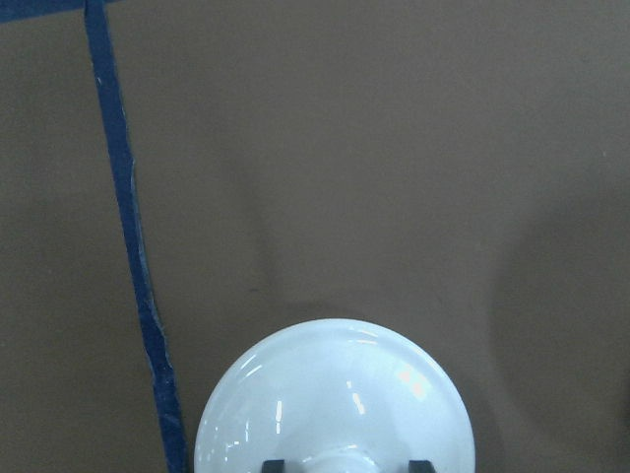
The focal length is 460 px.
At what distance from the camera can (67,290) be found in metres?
0.189

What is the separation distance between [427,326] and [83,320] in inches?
5.63

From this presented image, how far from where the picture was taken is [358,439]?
174 mm

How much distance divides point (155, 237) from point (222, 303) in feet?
0.128

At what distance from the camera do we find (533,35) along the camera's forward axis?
7.68 inches

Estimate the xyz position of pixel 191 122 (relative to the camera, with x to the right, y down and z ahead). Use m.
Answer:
(-0.052, -0.049, 0.191)

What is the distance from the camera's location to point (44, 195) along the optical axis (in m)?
0.190

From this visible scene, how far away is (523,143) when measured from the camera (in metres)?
0.194

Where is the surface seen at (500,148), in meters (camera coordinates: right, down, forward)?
(0.078, -0.038, 0.194)

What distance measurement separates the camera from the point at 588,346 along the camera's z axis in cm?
19.3

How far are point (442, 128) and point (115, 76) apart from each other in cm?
13.9

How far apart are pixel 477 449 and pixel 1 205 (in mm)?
223

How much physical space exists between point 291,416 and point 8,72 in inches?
7.21

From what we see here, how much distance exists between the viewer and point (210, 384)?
0.621ft

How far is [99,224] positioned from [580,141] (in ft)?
0.674

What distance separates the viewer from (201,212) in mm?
191

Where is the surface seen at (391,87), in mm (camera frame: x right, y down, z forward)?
(32, -64, 193)

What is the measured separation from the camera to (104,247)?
190 mm
